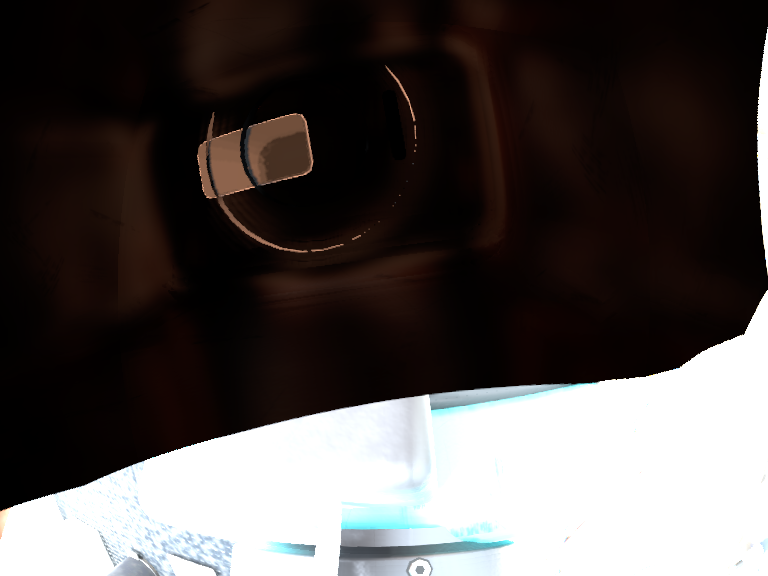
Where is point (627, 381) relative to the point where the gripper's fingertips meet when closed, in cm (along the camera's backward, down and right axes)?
(-2.3, 9.5, 16.7)

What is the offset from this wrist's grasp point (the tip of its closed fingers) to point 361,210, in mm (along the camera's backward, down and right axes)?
(95, 19, 1)

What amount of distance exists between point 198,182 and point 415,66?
0.158 ft

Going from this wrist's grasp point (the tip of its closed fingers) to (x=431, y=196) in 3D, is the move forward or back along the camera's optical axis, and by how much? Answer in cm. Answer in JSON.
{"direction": "back", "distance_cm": 9.7}

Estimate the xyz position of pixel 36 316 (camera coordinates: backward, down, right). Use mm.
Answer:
(-29, 4, -48)

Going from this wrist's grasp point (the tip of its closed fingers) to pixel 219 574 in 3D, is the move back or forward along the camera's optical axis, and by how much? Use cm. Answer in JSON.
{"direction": "forward", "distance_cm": 87.4}

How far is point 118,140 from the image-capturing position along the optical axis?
0.045 m

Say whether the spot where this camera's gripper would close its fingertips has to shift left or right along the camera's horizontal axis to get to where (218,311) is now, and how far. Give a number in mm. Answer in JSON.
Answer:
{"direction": "left", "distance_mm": 21}

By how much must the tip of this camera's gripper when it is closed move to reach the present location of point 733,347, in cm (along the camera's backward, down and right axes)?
(-1.1, 8.1, 28.8)

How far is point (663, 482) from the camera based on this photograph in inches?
6.65

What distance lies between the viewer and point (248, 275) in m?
0.063

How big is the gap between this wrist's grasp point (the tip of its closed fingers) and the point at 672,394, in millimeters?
240

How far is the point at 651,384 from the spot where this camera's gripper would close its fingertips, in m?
0.207

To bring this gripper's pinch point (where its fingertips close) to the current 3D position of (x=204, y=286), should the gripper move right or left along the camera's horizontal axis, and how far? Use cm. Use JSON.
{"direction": "left", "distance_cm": 3.2}

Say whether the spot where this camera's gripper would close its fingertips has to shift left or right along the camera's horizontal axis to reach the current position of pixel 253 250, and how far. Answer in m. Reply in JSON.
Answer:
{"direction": "left", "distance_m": 0.021}

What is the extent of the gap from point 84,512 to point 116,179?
250.0 centimetres

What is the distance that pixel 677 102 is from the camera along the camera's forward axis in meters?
0.012

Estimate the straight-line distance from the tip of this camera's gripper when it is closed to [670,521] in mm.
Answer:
340

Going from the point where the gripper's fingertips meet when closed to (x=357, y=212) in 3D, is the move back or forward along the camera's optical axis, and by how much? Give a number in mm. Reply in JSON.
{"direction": "back", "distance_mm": 95}
